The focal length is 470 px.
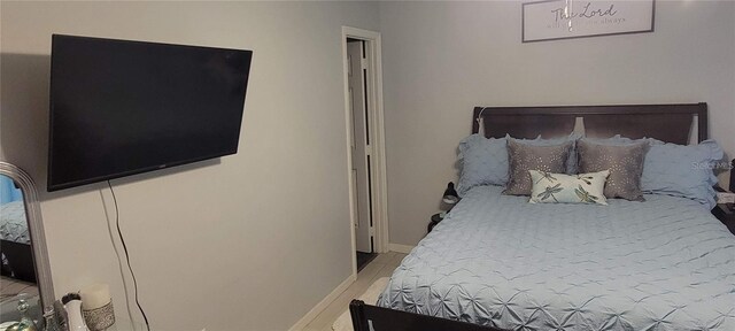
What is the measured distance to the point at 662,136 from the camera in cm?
327

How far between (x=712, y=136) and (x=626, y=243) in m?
1.58

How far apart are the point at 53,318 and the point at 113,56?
0.89 meters

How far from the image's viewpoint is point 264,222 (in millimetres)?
2705

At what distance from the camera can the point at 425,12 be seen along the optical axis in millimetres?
3832

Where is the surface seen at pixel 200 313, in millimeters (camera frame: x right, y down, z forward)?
(-807, 713, 2271)

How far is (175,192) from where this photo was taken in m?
2.12

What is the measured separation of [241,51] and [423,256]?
1263 millimetres

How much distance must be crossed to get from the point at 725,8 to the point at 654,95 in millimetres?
659

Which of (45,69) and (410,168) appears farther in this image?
(410,168)

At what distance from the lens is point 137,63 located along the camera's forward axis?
5.51ft

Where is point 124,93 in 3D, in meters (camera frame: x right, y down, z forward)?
(-0.86, -0.25, 1.66)

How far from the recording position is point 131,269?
1.93 m

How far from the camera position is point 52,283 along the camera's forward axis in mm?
1639

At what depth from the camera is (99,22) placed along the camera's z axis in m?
1.76

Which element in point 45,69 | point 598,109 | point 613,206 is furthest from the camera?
point 598,109

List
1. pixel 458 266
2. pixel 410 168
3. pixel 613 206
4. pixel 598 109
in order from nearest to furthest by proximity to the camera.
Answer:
1. pixel 458 266
2. pixel 613 206
3. pixel 598 109
4. pixel 410 168

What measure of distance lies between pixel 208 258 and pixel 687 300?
203 cm

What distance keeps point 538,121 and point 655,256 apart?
5.58 ft

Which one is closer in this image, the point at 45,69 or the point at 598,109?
the point at 45,69

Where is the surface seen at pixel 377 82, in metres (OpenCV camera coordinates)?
(0.08, -0.71, 3.99)

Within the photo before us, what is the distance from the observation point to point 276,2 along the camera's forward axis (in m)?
2.71

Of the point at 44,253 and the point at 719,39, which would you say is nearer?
the point at 44,253
